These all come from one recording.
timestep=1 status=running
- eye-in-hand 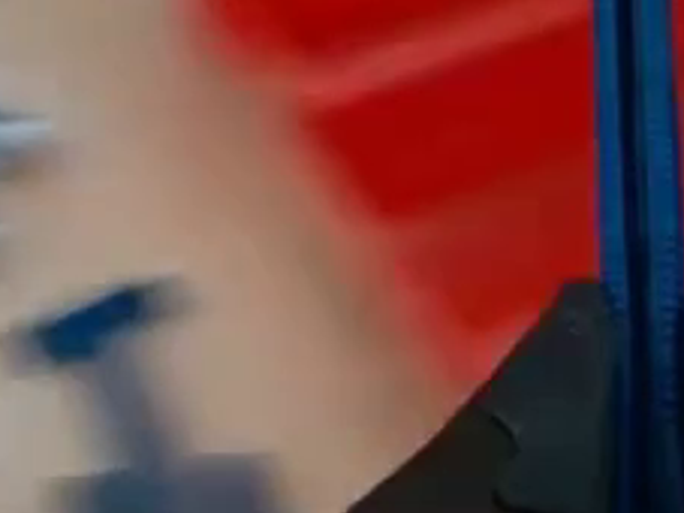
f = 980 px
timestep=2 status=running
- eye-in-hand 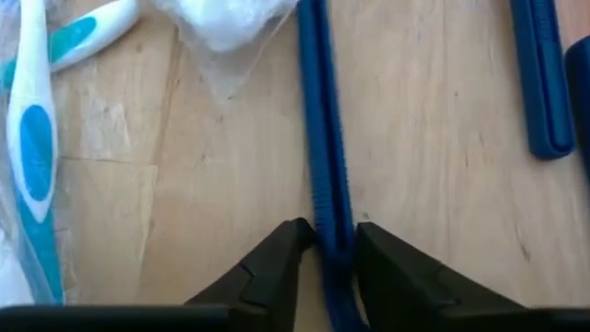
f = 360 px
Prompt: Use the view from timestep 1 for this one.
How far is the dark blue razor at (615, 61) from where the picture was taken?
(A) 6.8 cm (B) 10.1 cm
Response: (B) 10.1 cm

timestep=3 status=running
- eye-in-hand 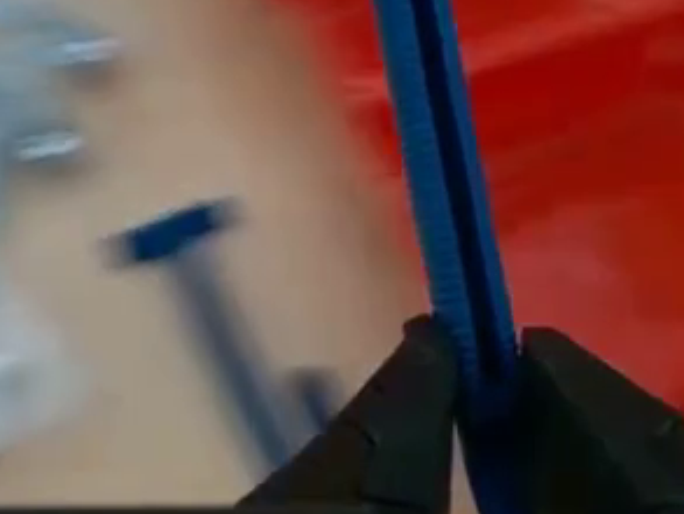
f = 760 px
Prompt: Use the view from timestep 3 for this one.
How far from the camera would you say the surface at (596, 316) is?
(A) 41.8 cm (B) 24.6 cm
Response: (B) 24.6 cm

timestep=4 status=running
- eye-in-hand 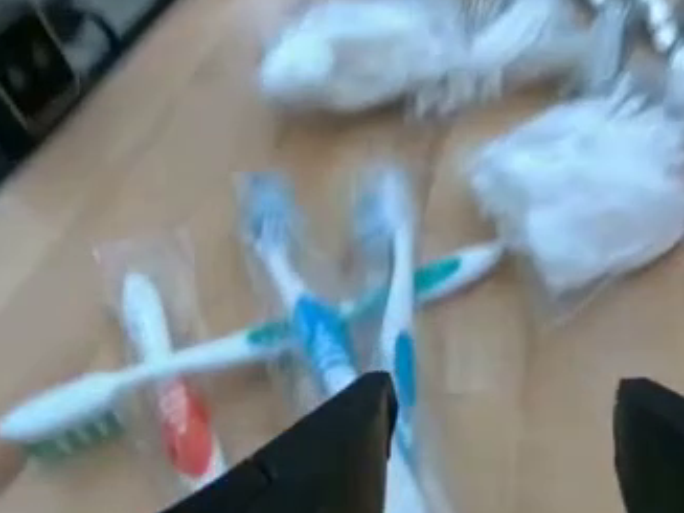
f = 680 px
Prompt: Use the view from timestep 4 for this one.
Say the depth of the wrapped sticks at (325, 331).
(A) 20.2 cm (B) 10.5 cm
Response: (A) 20.2 cm

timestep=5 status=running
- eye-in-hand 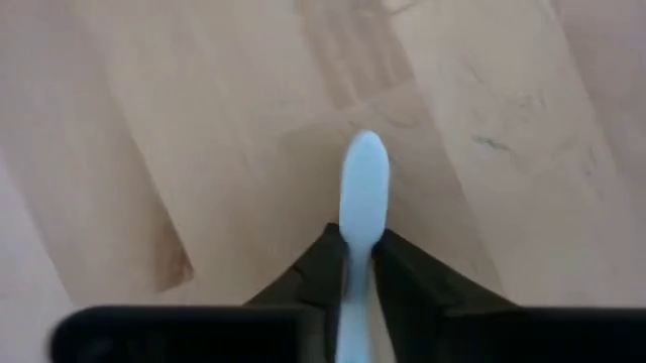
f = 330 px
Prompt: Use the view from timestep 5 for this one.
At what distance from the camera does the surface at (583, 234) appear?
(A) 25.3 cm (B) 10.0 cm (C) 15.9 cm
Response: (B) 10.0 cm

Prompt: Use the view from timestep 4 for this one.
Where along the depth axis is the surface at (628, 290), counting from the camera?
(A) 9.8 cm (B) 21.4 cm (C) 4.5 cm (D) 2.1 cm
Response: (B) 21.4 cm

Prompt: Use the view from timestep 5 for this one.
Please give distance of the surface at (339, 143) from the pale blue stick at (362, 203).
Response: 1.8 cm

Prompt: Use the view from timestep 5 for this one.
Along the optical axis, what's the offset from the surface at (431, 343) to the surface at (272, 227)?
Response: 3.3 cm

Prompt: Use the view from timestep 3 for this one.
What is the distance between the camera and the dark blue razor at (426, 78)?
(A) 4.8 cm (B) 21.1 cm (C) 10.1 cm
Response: (C) 10.1 cm

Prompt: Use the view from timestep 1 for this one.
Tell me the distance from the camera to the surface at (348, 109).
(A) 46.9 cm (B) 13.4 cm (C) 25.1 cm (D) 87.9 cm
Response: (C) 25.1 cm

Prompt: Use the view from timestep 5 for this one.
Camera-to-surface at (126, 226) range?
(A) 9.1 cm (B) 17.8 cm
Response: (A) 9.1 cm

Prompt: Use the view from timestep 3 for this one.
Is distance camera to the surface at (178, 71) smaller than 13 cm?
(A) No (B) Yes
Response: (A) No

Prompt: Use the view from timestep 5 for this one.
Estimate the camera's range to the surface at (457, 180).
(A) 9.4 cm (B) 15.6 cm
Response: (A) 9.4 cm

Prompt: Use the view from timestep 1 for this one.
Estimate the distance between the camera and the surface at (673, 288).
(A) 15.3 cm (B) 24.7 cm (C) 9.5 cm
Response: (C) 9.5 cm

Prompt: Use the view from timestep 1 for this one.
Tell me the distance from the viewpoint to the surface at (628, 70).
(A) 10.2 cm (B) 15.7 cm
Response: (A) 10.2 cm

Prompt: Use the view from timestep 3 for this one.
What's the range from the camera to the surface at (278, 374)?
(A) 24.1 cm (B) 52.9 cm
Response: (A) 24.1 cm

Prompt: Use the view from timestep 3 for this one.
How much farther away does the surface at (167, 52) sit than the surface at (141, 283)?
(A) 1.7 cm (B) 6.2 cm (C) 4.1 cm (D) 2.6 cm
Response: (B) 6.2 cm

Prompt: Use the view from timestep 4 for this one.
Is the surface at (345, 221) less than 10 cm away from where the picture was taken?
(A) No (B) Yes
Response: (A) No

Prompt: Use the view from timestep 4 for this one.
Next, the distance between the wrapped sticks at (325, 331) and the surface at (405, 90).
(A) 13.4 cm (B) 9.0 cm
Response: (A) 13.4 cm

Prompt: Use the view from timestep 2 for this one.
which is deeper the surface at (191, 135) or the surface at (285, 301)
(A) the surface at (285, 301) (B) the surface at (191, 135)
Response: (B) the surface at (191, 135)

